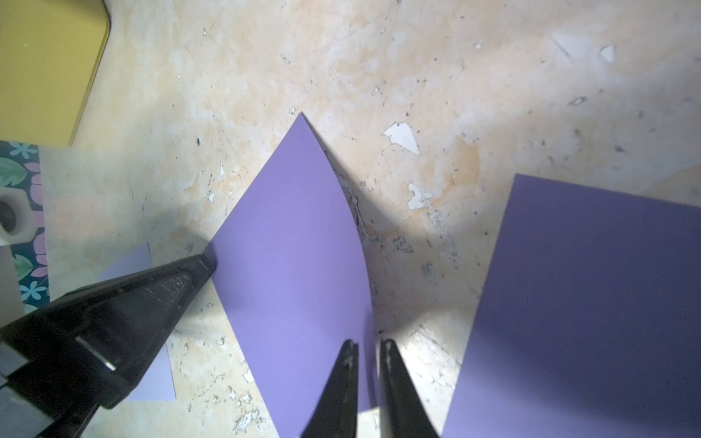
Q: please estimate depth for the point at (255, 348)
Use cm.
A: 17.3
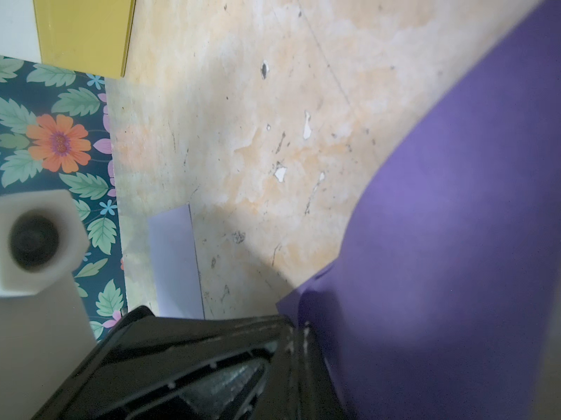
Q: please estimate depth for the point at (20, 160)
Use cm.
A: 45.3
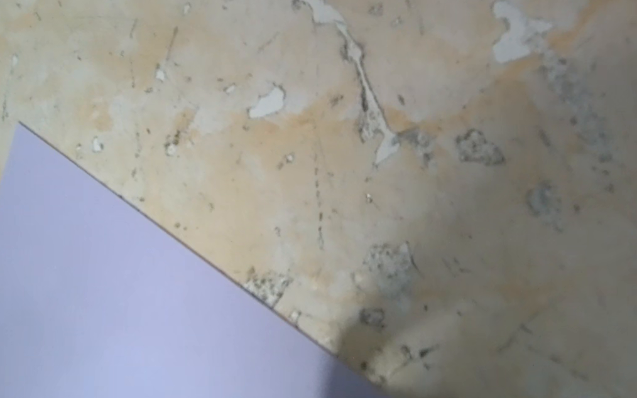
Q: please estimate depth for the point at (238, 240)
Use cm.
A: 11.3
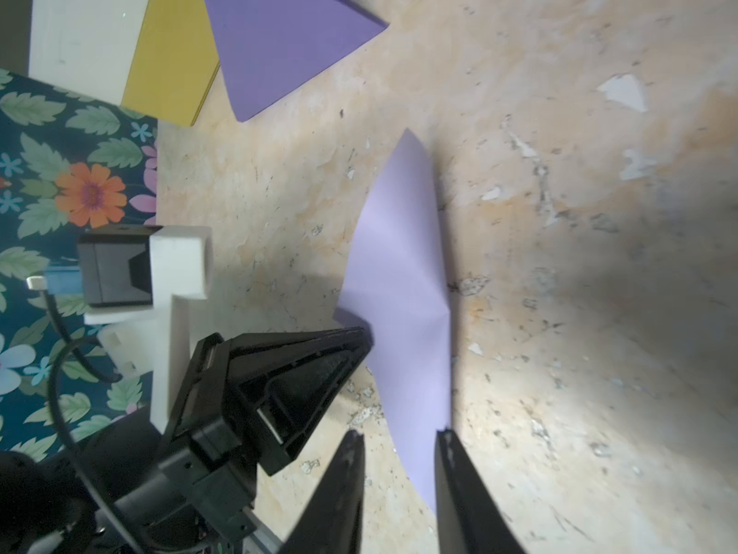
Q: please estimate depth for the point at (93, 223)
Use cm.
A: 58.2
